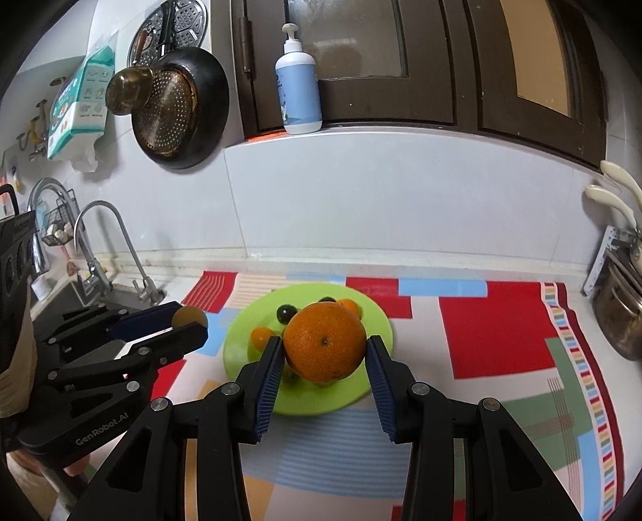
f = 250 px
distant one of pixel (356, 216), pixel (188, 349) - Pixel (356, 216).
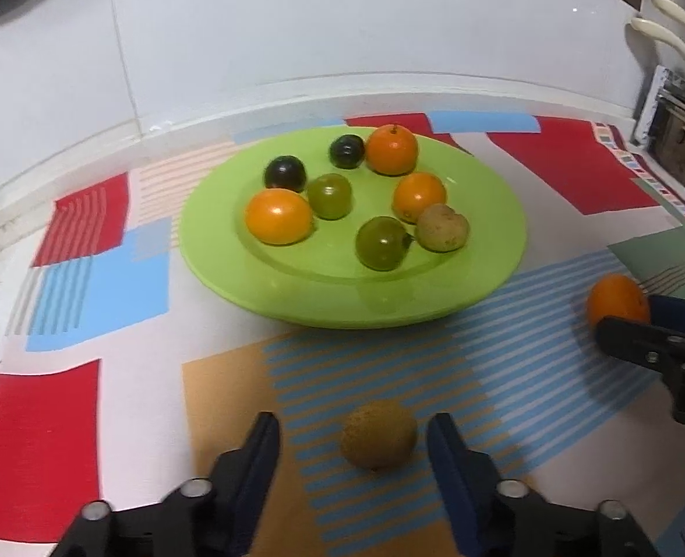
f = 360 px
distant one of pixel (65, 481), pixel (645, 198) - Pixel (645, 198).
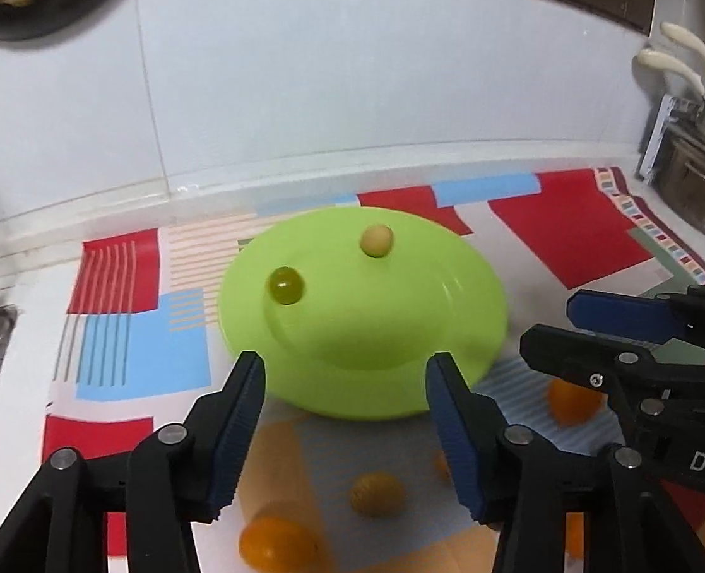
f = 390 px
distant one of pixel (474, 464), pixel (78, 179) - Pixel (78, 179).
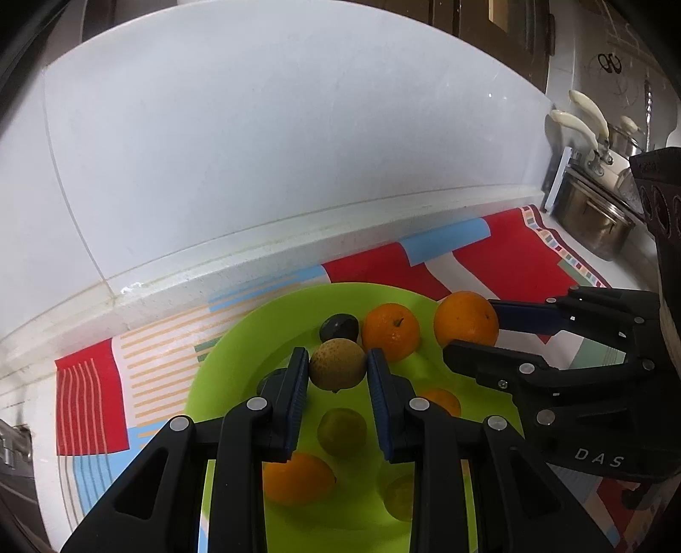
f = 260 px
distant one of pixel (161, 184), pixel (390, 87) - Pixel (390, 87).
